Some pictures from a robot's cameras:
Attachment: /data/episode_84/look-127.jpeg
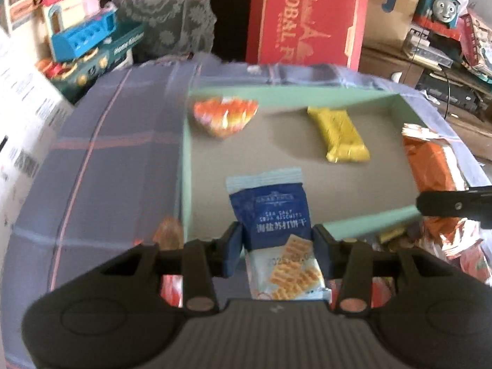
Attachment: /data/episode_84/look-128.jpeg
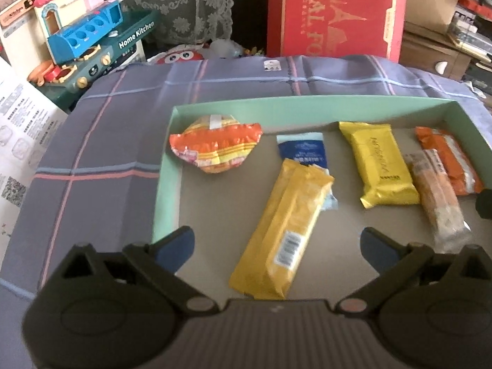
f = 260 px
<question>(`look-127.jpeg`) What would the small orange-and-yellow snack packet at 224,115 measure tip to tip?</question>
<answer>My estimate is 7.7 cm.</answer>
